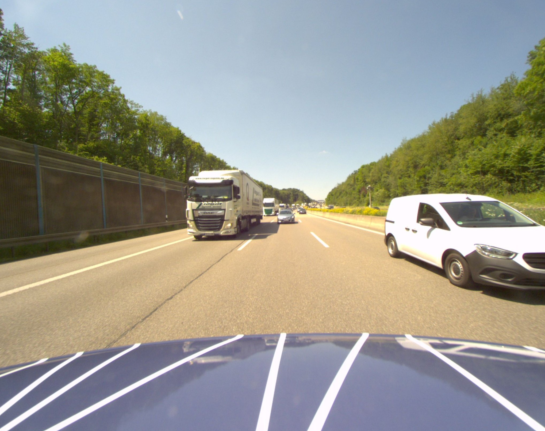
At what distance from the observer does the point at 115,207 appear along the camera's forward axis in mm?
17138

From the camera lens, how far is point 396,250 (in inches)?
262

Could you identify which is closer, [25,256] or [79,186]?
[25,256]

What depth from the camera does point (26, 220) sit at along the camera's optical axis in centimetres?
1148

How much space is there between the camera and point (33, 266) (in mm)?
8523

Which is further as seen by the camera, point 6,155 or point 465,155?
point 465,155

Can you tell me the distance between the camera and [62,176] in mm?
13342

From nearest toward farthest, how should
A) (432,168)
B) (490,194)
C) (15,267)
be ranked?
1. (15,267)
2. (490,194)
3. (432,168)

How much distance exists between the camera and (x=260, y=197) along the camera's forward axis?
82.6 ft

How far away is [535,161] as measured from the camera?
3107cm

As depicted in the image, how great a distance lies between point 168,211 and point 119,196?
6.80m

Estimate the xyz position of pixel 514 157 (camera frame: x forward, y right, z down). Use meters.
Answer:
(32.33, 33.98, -8.12)

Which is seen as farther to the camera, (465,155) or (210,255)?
(465,155)

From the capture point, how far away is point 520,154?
3175cm

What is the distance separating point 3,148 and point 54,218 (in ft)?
11.8

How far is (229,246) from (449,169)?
57073mm

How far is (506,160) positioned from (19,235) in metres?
52.3

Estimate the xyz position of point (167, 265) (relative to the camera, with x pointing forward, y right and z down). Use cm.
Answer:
(794, -331, 157)

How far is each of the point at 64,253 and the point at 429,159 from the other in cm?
7832

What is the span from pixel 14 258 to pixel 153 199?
12167 millimetres

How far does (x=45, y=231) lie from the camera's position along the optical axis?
486 inches

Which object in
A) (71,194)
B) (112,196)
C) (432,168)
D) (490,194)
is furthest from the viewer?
(432,168)

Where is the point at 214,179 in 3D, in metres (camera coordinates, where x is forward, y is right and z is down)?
(12.74, -2.98, -1.86)
